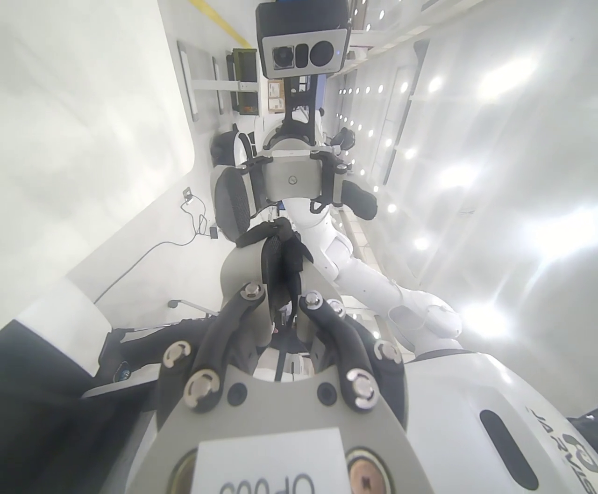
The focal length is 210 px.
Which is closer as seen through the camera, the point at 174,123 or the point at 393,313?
the point at 174,123

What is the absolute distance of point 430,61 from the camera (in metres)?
4.36

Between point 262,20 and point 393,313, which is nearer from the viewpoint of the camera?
point 262,20

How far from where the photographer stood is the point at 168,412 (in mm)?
61

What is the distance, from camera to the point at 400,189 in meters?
5.27

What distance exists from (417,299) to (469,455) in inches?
11.19

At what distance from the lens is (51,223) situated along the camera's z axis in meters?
0.22

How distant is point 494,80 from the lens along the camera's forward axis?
3.34 meters

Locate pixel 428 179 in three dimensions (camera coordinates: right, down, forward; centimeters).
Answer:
(303.5, -141.1, 448.3)

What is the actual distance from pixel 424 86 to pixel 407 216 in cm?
279.1

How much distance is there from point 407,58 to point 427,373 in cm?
696.1

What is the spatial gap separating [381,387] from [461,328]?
1.802 ft

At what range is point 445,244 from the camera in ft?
13.71

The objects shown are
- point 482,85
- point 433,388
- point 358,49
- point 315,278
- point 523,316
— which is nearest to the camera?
point 315,278

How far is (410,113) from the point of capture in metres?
4.89

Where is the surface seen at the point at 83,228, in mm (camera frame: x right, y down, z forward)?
(-246, -20, 251)

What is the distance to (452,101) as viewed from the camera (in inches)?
156.22

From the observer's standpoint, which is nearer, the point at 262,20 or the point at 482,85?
the point at 262,20

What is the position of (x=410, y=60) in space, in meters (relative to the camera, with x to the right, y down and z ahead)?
(2.847, -4.274, 4.809)

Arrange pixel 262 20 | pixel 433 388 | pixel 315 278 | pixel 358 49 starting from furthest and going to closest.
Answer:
pixel 358 49, pixel 433 388, pixel 262 20, pixel 315 278

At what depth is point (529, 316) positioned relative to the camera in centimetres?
296.2

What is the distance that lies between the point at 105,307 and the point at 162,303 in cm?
45.5

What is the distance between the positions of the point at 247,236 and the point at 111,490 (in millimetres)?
623
